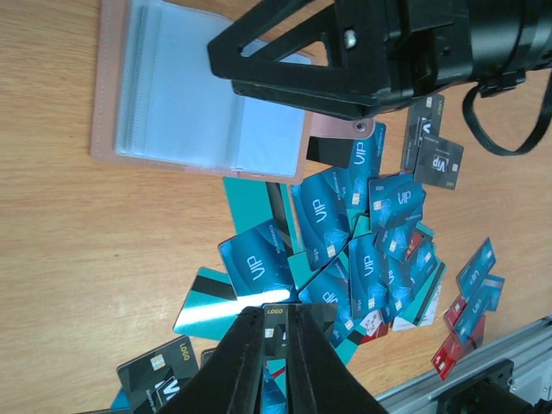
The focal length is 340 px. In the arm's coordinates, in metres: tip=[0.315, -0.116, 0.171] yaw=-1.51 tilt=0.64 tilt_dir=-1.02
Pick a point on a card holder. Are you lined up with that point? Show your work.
Card holder: at (166, 114)
Spot straight below the gripper: (147, 219)
Offset right in the picture ≈ 0.013 m
Offset up in the picture ≈ 0.069 m
Picture right, in the arm's axes = (cos(yaw), sin(yaw)) = (cos(-1.51), sin(-1.51)) = (0.061, -0.998)
Picture up, in the arm's axes = (-sin(yaw), cos(yaw)) = (0.998, 0.061)
Move = offset right × picture right + offset up × picture up = 0.013 × (0.061, -0.998) + 0.069 × (0.998, 0.061) = (0.070, -0.009) m
New position = tip + move = (0.315, -0.116) + (0.070, -0.009) = (0.385, -0.125) m
Length of the move = √(0.070² + (-0.009)²) = 0.071 m
Lined up (within 0.02 m)? 0.071 ≥ 0.02, so no
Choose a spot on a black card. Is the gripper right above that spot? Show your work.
Black card: at (153, 377)
Spot straight below the gripper: (147, 219)
Offset right in the picture ≈ -0.002 m
Offset up in the picture ≈ -0.122 m
Picture right, in the arm's axes = (cos(yaw), sin(yaw)) = (cos(-1.51), sin(-1.51)) = (0.061, -0.998)
Picture up, in the arm's axes = (-sin(yaw), cos(yaw)) = (0.998, 0.061)
Move = offset right × picture right + offset up × picture up = -0.002 × (0.061, -0.998) + (-0.122) × (0.998, 0.061) = (-0.122, -0.005) m
New position = tip + move = (0.315, -0.116) + (-0.122, -0.005) = (0.193, -0.121) m
Length of the move = √((-0.122)² + (-0.005)²) = 0.122 m
Lined up (within 0.02 m)? 0.122 ≥ 0.02, so no
